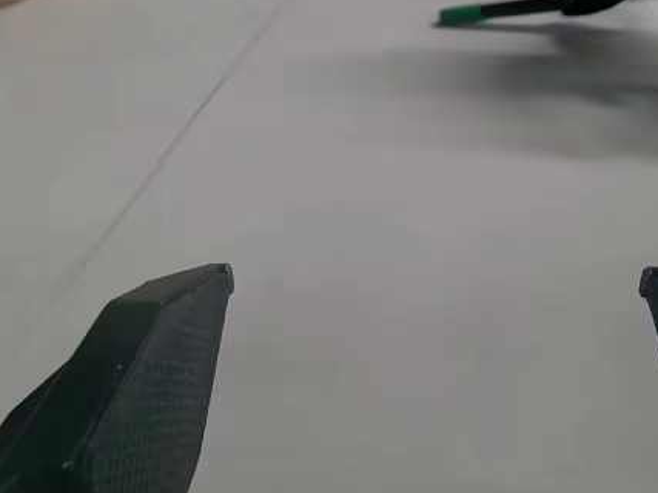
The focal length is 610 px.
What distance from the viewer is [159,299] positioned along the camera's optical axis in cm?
8.0

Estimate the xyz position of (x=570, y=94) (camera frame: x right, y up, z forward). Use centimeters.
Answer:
(13.7, 8.6, 33.3)

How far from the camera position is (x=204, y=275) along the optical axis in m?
0.09

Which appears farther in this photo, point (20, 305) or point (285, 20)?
point (285, 20)

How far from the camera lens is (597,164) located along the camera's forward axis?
29.1cm

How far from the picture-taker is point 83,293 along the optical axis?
29.4cm

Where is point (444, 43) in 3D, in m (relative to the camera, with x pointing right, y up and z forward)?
(0.077, 0.134, 0.394)

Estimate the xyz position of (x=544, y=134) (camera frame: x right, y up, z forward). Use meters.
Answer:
(0.115, 0.059, 0.313)

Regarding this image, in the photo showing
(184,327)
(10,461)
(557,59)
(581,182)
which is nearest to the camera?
(10,461)

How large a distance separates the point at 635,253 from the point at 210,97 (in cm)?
27.3

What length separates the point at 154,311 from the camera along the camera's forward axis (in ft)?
0.25

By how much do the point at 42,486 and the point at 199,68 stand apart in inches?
15.74

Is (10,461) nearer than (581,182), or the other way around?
(10,461)

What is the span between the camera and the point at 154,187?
0.34 meters

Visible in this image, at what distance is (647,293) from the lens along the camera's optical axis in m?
0.09

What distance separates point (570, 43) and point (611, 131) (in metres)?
0.09

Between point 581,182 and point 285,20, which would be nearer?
point 581,182

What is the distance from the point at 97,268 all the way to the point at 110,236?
0.074ft

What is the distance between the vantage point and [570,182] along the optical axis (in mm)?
285

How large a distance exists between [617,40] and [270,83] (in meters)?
0.22

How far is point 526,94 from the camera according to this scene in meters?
0.34

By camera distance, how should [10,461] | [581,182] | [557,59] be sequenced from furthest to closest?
[557,59]
[581,182]
[10,461]

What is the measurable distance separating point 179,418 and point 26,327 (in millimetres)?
238
